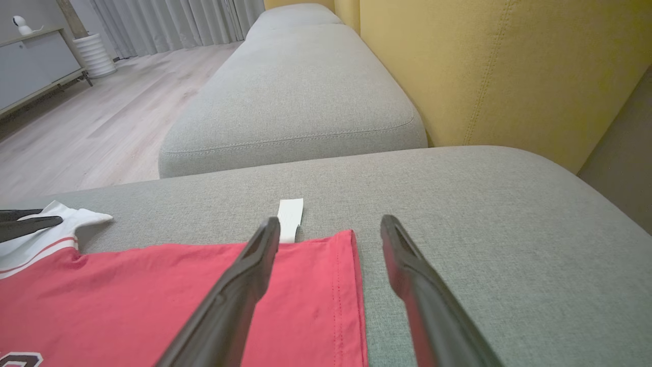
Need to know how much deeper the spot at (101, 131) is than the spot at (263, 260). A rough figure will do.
133 cm.
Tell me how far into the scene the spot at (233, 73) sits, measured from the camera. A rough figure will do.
70 cm.
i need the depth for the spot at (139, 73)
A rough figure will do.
234 cm.
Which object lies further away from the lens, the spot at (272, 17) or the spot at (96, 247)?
The spot at (272, 17).
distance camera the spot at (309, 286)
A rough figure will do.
19 cm.
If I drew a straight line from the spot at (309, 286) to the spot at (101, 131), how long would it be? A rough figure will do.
185 cm.
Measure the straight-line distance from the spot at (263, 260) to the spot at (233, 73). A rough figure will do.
77 cm.
